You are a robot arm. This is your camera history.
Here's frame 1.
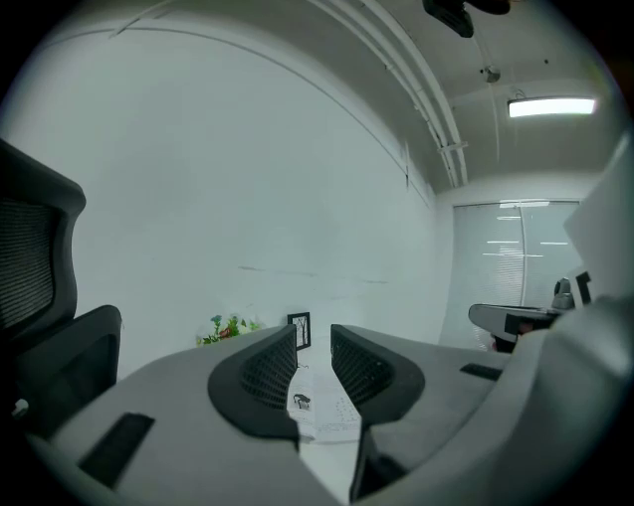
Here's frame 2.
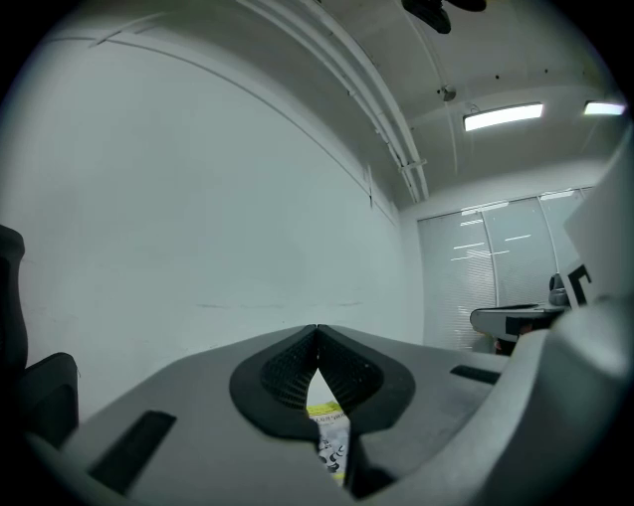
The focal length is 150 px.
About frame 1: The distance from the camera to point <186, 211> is 14.6 inches.
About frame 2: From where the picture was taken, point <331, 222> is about 37.2 inches away.
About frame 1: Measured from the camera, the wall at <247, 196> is 19.2 inches away.
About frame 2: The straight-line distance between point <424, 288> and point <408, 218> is 49.5 inches.
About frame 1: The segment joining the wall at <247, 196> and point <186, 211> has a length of 8.3 inches.
